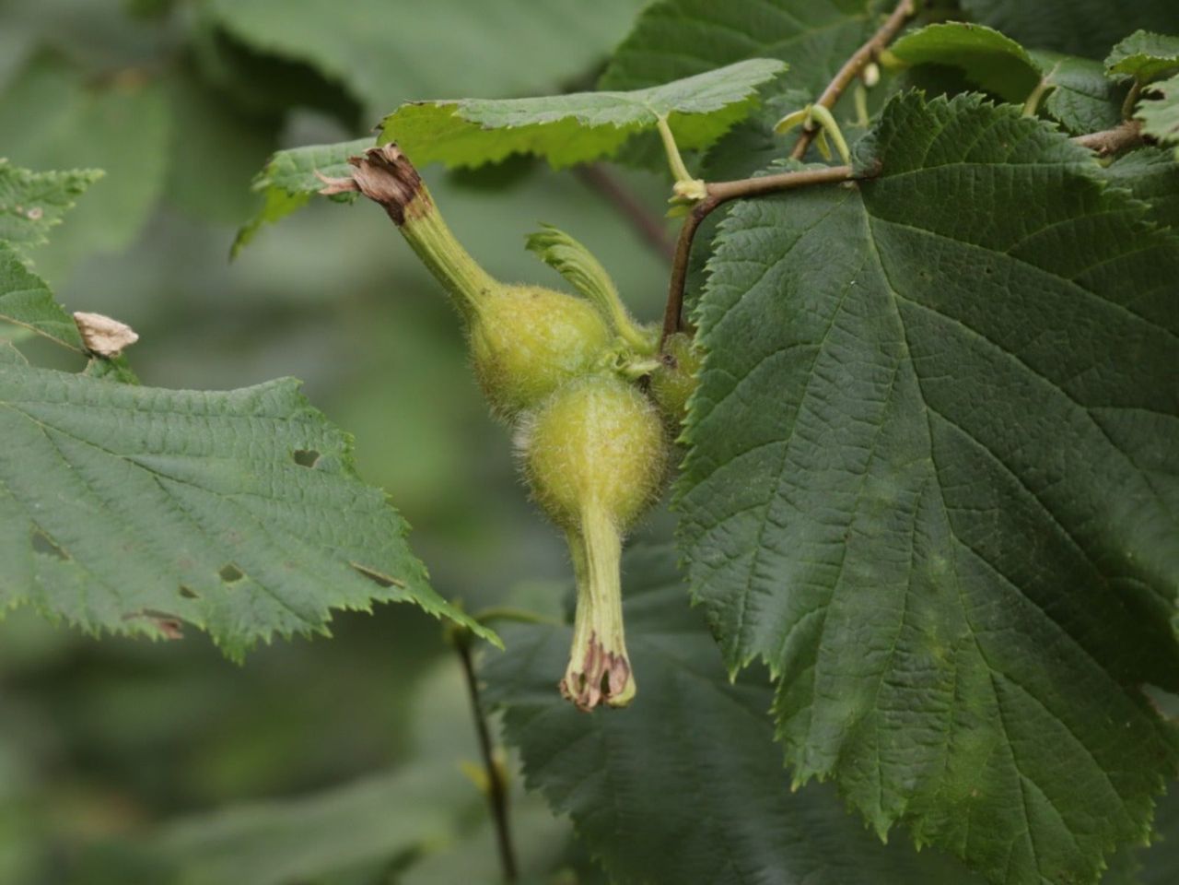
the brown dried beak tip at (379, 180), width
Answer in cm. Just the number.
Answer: 0.6
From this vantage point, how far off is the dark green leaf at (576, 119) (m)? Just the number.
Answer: 0.241
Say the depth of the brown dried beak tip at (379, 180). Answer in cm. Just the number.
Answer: 22.8
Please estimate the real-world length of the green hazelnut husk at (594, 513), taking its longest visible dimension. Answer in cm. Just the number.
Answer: 3.6
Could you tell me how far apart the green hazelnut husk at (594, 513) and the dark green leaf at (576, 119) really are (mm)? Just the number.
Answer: 49
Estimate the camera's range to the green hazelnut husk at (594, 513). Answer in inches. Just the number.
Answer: 8.8
